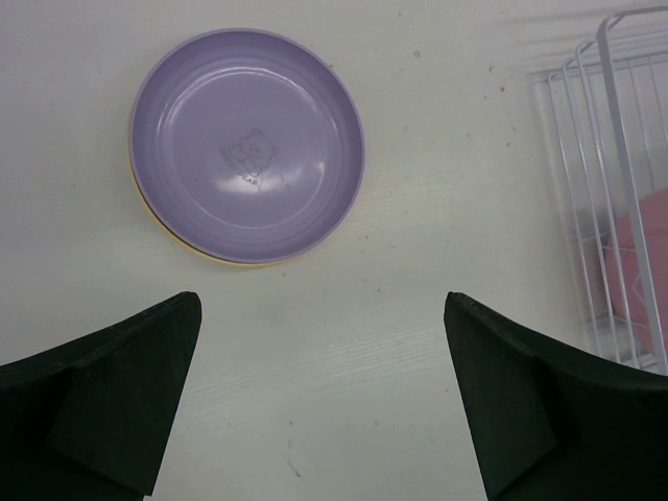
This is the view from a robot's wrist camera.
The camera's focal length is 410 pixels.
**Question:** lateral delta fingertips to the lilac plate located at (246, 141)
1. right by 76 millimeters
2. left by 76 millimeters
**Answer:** 2

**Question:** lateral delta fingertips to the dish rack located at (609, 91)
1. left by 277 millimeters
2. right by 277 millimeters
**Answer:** 2

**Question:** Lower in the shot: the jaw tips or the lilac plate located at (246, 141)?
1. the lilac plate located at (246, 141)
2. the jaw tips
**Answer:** 2

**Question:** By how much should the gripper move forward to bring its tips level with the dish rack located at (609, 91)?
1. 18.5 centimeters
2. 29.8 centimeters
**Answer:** 2

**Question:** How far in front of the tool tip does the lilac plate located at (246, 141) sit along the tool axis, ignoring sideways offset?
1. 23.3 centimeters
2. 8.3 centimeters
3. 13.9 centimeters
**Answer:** 1

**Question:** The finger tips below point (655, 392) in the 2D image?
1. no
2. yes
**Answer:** 1

